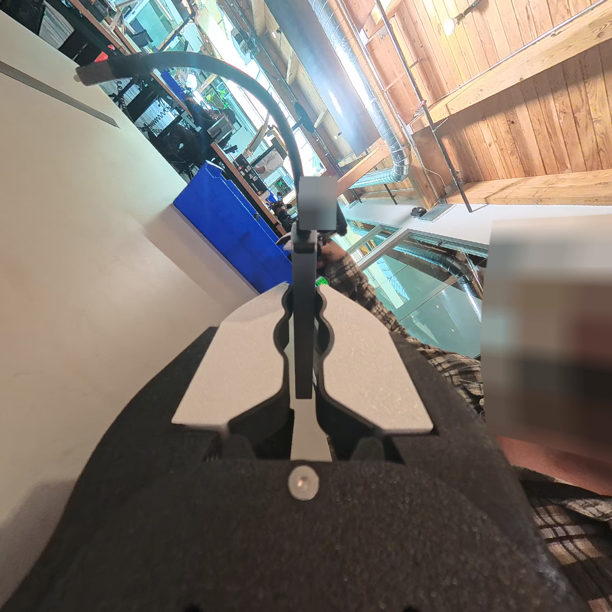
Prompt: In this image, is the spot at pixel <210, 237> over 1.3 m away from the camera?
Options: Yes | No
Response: No

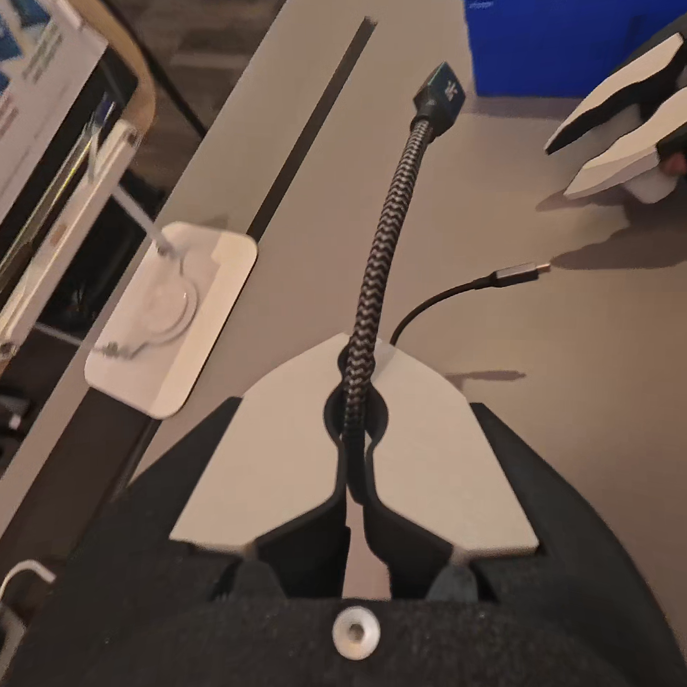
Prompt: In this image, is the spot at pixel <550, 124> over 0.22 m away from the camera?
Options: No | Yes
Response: Yes

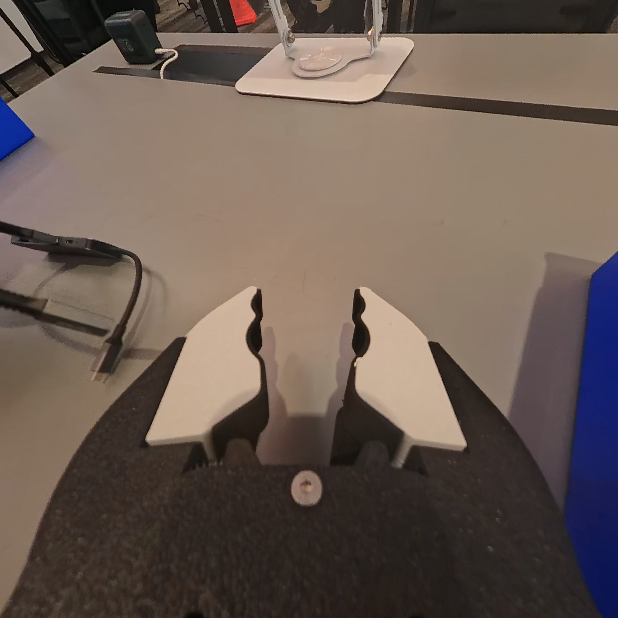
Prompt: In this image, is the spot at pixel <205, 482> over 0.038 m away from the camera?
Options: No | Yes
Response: Yes

